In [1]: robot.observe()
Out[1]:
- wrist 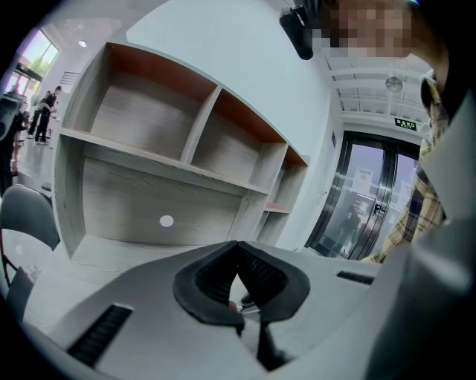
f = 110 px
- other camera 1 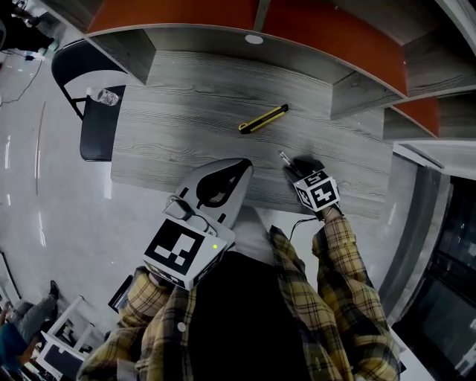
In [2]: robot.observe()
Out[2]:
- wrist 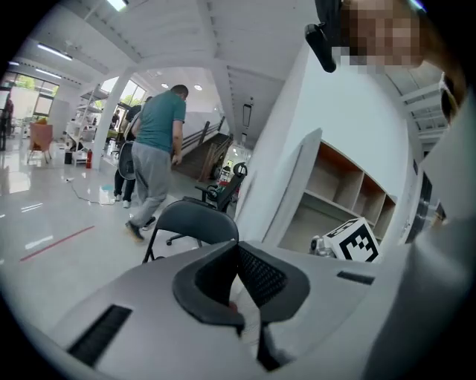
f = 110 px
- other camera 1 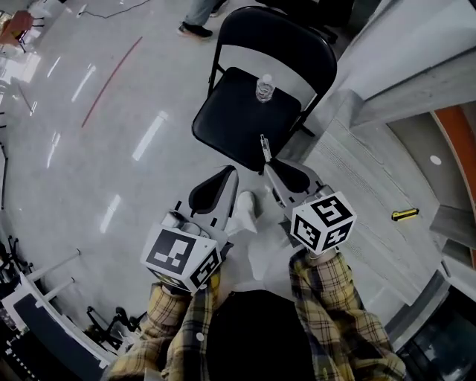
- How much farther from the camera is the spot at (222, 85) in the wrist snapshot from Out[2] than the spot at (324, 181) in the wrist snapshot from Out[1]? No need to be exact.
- 72 cm
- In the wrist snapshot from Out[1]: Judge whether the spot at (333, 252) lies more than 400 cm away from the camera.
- no
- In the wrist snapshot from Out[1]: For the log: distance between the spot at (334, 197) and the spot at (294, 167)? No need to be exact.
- 179 cm
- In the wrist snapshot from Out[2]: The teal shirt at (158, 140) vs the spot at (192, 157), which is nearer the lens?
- the teal shirt at (158, 140)
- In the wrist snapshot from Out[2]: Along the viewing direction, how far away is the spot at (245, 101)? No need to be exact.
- 249 cm
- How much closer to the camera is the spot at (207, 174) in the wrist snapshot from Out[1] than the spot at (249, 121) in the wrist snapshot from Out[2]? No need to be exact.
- 309 cm
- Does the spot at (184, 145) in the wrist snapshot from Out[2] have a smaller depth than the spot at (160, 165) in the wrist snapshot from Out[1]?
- no
